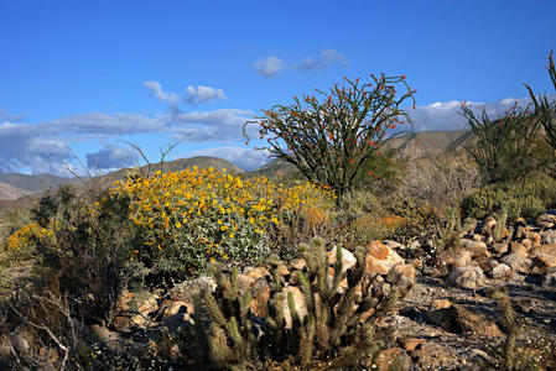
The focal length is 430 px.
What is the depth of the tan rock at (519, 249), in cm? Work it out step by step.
Edges: (510, 246), (528, 250)
True size ≈ 26.3 cm
Size in the image = √((528 − 510)² + (250 − 246)²) = 18 px
Distance = focal length × true size / size in the image = 430 × 26.3 / 18 = 628.3 cm
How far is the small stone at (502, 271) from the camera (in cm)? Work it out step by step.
Edges: (490, 271), (511, 270)
True size ≈ 27.3 cm
Size in the image = √((511 − 490)² + (271 − 270)²) = 21 px
Distance = focal length × true size / size in the image = 430 × 27.3 / 21 = 559.0 cm
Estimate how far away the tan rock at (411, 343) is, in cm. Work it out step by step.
Edges: (397, 341), (425, 341)
True size ≈ 23.5 cm
Size in the image = 425 − 397 = 28 px
Distance = focal length × true size / size in the image = 430 × 23.5 / 28 = 360.9 cm
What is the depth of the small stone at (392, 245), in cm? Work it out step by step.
Edges: (382, 242), (405, 247)
True size ≈ 36.6 cm
Size in the image = √((405 − 382)² + (247 − 242)²) = 24 px
Distance = focal length × true size / size in the image = 430 × 36.6 / 24 = 655.8 cm
